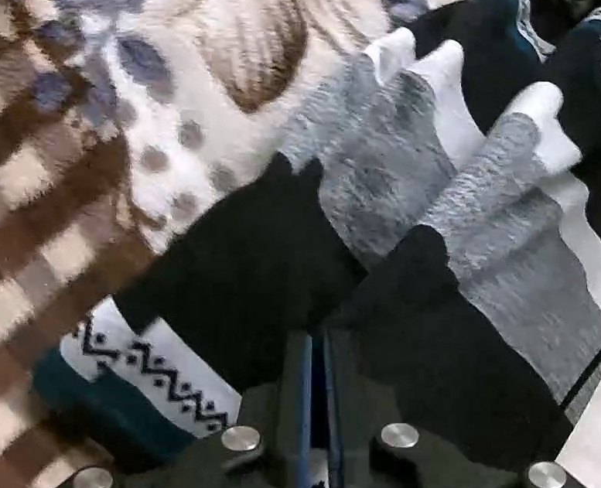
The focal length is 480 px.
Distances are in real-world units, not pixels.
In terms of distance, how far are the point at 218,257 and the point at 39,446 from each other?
0.306ft

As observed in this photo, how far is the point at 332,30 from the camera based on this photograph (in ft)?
0.64

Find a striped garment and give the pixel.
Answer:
[470, 165]

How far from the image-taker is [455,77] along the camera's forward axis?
0.667ft

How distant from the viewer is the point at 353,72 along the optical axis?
0.615ft

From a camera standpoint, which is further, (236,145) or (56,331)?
(236,145)

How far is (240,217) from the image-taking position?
16.4cm

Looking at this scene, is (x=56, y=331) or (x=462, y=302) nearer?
(x=56, y=331)

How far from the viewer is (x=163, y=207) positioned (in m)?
0.16

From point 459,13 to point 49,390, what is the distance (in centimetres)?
25.2

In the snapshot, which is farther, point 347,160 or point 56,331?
point 347,160

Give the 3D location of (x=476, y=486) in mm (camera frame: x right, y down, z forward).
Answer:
(27, 38, 64)

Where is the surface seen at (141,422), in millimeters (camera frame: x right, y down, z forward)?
(-51, 58, 140)

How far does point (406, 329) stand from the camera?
0.597ft

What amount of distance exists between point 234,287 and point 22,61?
10.9cm

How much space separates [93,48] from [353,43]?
113 millimetres

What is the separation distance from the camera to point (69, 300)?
0.472 feet

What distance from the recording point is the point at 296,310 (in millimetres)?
165
